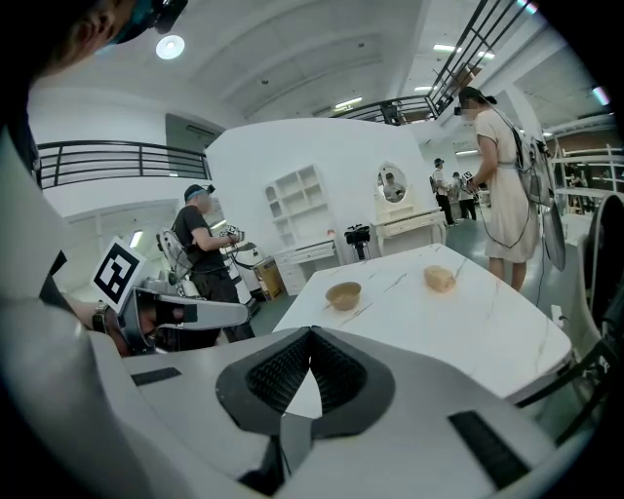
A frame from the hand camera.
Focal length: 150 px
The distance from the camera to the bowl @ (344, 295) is 0.5 m.
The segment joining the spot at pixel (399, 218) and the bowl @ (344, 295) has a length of 1.7 m.
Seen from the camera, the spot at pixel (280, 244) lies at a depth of 2.6 m.
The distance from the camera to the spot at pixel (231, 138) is 2.4 m.
